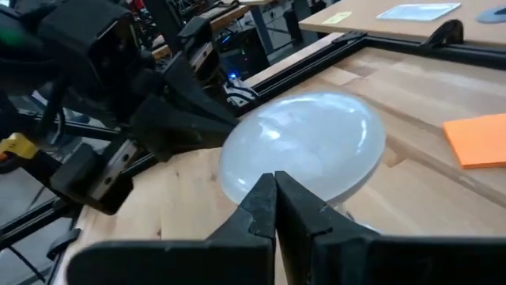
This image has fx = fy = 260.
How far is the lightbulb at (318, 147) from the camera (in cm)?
14.5
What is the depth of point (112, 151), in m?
0.189
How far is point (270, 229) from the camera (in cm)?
6.2
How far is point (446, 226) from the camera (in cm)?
23.2
